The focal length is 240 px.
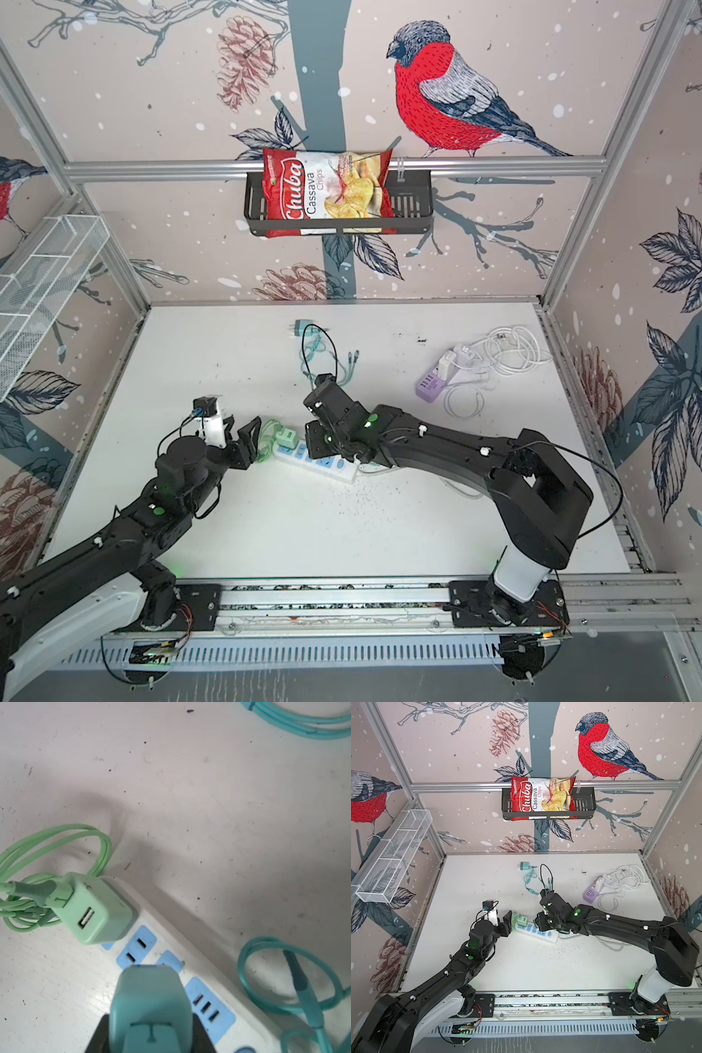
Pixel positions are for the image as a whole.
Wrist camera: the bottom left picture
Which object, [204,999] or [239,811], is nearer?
[204,999]

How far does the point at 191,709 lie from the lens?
22.0cm

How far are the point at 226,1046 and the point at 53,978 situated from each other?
6.22 inches

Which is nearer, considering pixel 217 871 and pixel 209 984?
pixel 209 984

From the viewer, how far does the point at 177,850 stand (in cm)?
20.5

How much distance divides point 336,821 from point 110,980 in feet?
0.670

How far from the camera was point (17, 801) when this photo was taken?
0.255 m

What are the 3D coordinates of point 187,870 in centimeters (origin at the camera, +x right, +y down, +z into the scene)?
(0.8, -0.5, 20.1)

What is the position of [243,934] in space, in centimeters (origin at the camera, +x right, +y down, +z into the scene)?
(4.9, 4.0, 18.5)

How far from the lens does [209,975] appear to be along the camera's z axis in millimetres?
159

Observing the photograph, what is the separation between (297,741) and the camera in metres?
0.196

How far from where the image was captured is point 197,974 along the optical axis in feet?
0.524

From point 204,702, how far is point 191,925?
0.581 feet

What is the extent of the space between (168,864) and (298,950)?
0.359 feet

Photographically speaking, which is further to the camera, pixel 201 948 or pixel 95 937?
pixel 201 948

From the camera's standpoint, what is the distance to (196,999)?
157 millimetres

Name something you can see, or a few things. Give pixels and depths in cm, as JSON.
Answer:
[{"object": "teal plastic charger plug", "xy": [149, 1034], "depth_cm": 6.8}, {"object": "light green cube charger", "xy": [97, 913], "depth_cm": 13.3}]

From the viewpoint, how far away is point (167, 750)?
0.723ft
